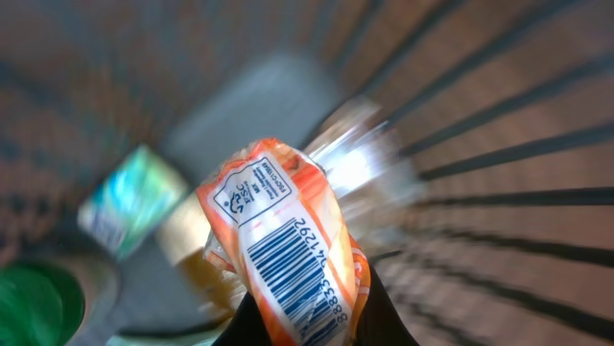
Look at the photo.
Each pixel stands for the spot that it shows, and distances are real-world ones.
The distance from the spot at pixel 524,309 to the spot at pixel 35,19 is 27.0 centimeters.
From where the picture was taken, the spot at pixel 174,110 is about 28.4 centimeters away.
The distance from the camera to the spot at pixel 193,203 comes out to 29.3 centimeters.
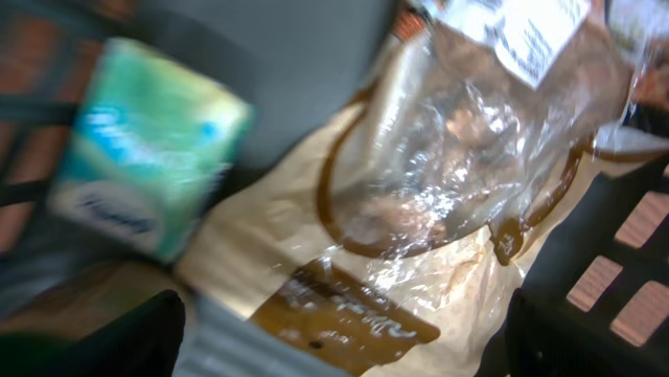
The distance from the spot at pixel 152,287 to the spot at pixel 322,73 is 12.7 centimeters.
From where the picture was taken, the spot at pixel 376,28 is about 15.4 centimeters away.
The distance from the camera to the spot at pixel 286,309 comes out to 17.0 centimeters.
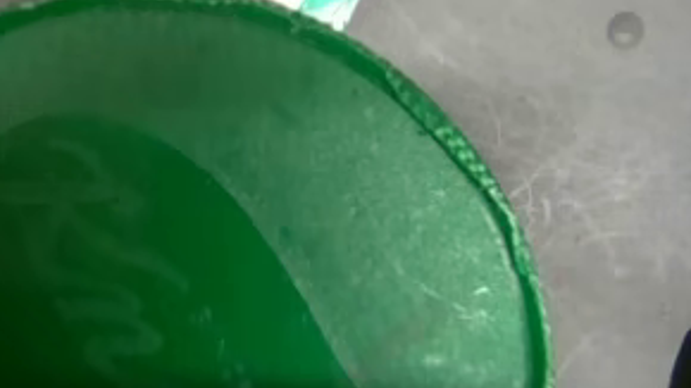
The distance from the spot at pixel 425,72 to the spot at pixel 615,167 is 4.0 centimeters.
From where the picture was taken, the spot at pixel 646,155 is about 15.0 centimeters away.
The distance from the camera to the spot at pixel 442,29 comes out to 14.4 centimeters.
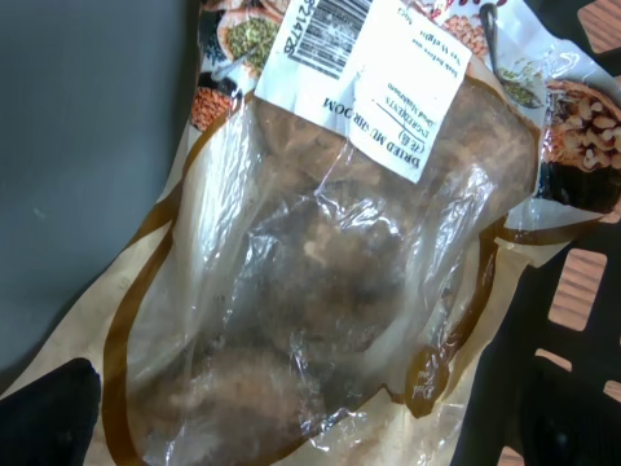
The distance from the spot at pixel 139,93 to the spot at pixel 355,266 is 7.5 centimeters.
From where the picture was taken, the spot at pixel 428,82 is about 10.6 centimeters away.
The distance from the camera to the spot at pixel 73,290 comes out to 11.4 centimeters.
